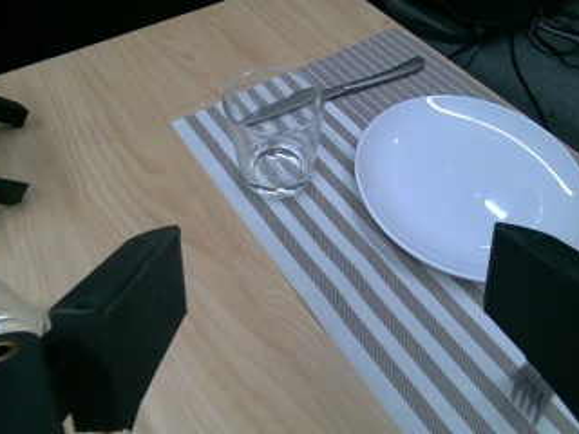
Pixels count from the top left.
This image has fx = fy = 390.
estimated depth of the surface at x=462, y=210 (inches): 13
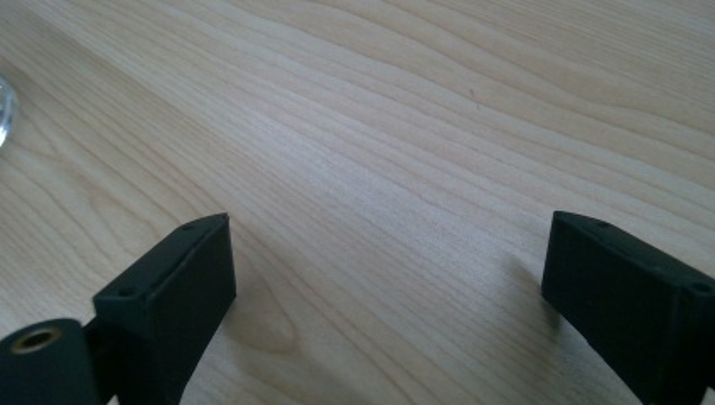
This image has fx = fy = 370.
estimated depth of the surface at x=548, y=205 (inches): 4
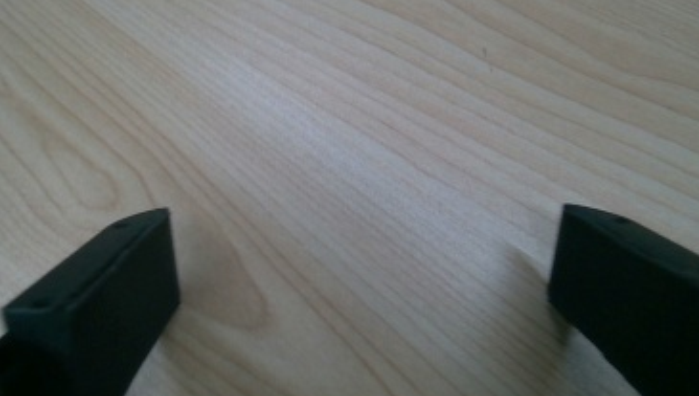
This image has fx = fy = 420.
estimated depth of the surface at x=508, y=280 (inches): 4
